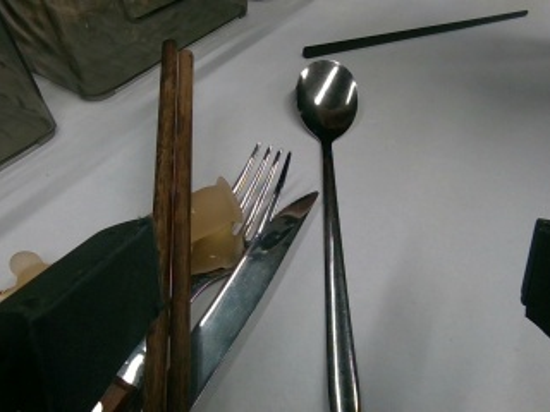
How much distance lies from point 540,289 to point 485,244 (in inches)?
3.91

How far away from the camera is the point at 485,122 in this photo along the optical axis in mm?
221

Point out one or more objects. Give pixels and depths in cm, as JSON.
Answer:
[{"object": "steel spoon", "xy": [330, 110], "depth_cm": 20.3}, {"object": "pale spoon", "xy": [213, 224], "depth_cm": 14.6}, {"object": "fork", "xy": [262, 184], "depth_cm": 18.1}, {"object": "knife", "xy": [244, 284], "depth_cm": 14.3}]

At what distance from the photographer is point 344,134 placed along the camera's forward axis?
20.6 centimetres

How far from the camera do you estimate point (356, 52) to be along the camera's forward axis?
266 mm

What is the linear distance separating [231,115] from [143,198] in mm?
70

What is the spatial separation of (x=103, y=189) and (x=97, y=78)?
70 mm

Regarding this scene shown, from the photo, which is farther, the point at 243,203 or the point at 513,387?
the point at 243,203

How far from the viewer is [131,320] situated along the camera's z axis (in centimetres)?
7.6

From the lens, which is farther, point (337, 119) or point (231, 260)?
point (337, 119)

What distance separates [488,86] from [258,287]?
219 mm

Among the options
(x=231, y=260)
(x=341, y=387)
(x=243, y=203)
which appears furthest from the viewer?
(x=243, y=203)

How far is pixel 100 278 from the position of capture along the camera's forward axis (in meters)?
0.067

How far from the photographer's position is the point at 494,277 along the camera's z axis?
0.500 feet

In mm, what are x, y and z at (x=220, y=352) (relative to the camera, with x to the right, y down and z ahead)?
(-18, 49, 127)

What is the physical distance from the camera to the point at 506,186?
0.187 metres

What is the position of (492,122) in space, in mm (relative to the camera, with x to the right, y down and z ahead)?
(136, -52, 221)

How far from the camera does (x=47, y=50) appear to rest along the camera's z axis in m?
0.201
